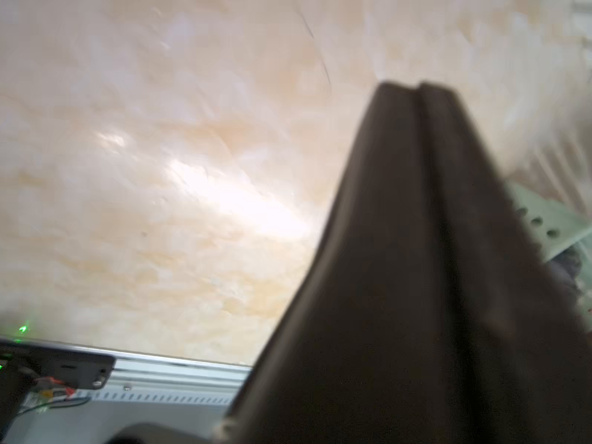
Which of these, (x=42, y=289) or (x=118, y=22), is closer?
(x=118, y=22)

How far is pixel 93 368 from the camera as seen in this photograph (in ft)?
0.974

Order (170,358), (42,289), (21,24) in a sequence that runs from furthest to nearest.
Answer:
1. (170,358)
2. (42,289)
3. (21,24)

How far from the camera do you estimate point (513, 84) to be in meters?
0.272

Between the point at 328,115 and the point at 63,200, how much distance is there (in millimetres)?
240

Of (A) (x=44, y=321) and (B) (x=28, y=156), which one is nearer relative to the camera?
(B) (x=28, y=156)

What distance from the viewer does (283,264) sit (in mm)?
291

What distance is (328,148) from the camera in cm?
25.0

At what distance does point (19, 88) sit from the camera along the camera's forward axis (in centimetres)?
15.9

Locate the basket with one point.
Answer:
(567,226)

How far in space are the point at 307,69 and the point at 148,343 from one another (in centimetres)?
33.2

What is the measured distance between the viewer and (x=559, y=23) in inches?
9.59

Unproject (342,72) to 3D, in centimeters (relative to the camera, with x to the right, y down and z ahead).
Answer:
(4.2, -13.0, 22.8)

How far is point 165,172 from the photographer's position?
211 millimetres

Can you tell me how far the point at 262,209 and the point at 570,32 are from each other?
13.76 inches

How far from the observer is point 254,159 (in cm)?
22.7

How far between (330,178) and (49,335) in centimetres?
32.8

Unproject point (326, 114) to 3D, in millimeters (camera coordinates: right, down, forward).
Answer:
(29, -98, 241)
